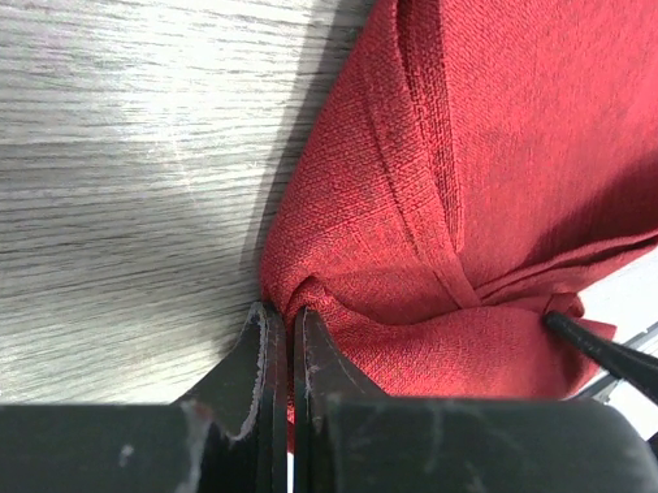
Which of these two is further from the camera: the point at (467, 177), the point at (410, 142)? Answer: The point at (467, 177).
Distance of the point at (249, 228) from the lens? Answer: 13.1 centimetres.
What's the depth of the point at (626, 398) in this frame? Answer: 64.2 centimetres.
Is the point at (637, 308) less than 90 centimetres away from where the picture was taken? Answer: Yes.
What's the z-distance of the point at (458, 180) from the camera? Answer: 16.0 centimetres.
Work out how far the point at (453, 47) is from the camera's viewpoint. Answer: 14.3 centimetres.
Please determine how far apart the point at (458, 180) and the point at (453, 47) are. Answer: 3.9 centimetres.
